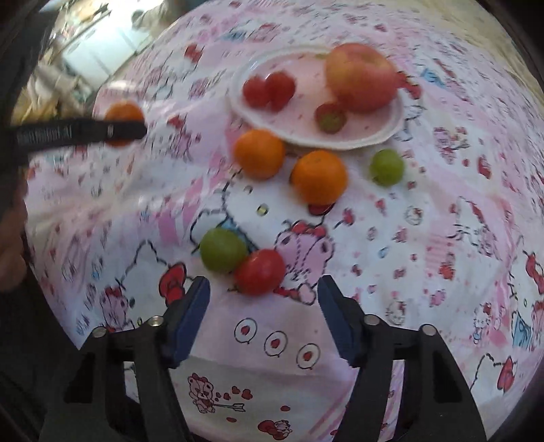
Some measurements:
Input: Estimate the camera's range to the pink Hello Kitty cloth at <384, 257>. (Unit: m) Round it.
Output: Around 0.14 m.
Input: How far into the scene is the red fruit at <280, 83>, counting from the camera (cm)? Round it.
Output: Around 18 cm.
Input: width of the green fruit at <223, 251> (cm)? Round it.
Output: Around 3 cm.
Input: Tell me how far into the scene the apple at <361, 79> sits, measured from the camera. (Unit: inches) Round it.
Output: Around 6 in.
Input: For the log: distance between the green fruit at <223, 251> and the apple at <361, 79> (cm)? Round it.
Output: Around 19 cm.
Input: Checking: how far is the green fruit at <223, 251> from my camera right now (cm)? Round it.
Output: Around 13 cm.
